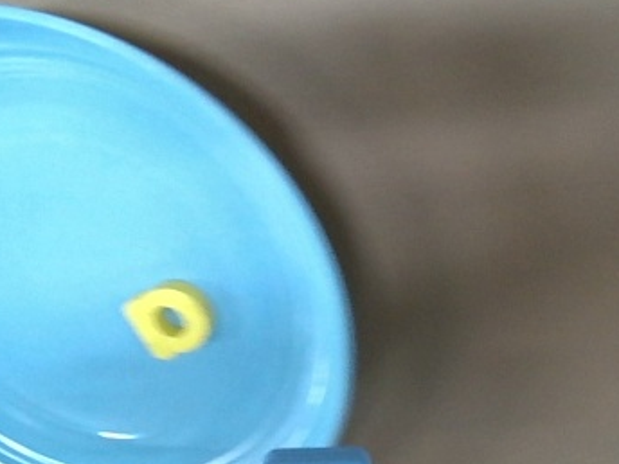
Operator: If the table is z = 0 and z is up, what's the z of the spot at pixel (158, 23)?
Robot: Its height is 0.0 cm.
